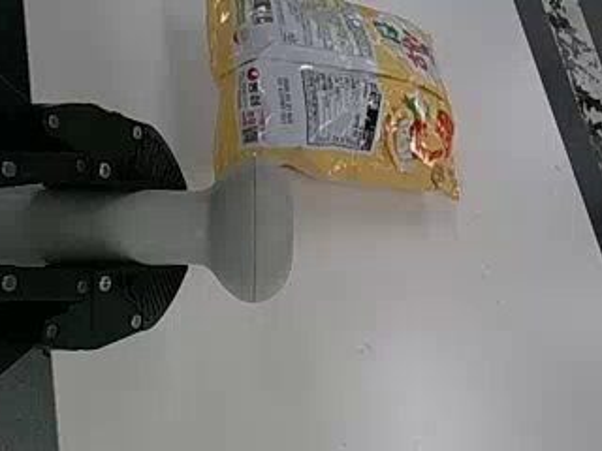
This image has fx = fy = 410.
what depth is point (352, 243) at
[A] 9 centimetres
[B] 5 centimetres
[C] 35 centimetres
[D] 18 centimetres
C
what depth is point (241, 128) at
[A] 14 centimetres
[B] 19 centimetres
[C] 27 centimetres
C
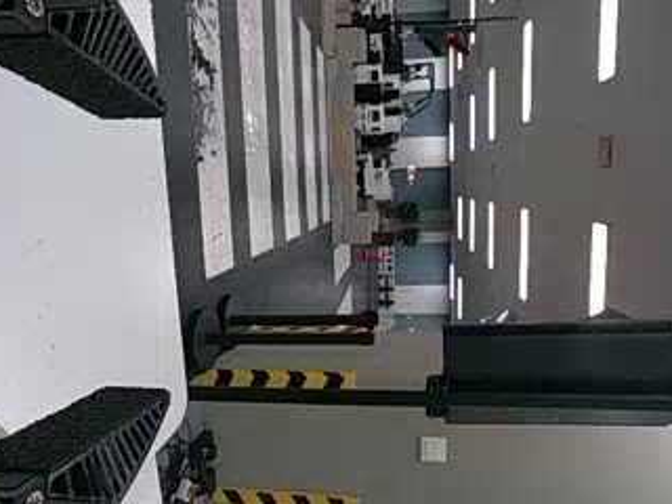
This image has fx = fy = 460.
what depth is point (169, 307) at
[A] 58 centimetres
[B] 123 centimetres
A
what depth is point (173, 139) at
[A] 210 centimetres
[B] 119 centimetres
A
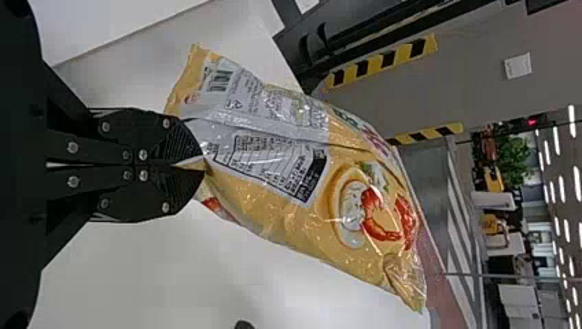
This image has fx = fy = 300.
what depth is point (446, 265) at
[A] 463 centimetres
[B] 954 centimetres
A
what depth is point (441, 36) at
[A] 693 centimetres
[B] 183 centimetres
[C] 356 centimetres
B
